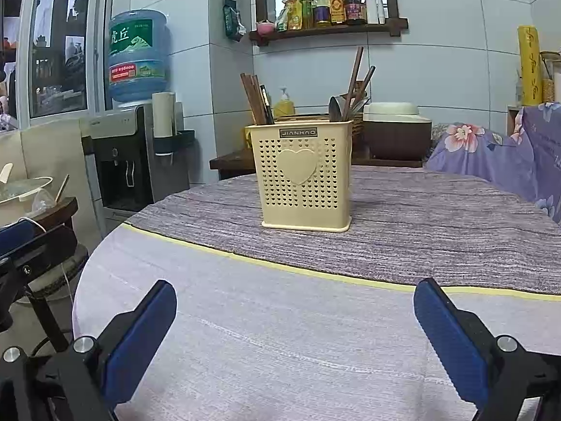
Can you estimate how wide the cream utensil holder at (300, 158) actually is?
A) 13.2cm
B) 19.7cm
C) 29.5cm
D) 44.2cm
A

